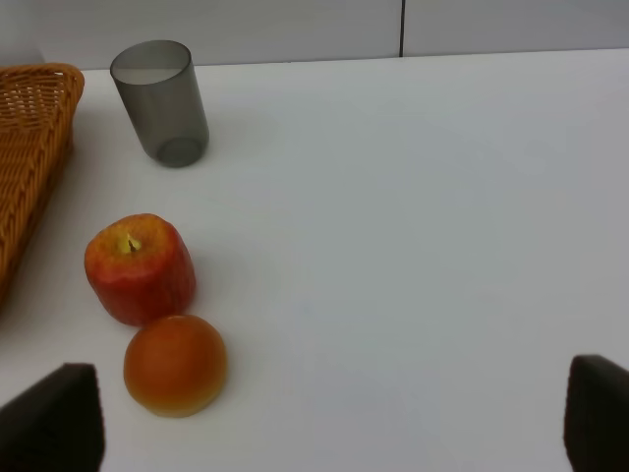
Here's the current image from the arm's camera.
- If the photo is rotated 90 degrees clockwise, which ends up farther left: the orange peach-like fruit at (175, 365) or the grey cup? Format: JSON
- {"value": "the orange peach-like fruit"}
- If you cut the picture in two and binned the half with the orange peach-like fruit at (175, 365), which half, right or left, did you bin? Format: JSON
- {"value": "left"}
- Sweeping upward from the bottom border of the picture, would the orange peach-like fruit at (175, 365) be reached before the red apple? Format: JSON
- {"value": "yes"}
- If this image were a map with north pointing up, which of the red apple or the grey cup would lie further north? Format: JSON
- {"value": "the grey cup"}
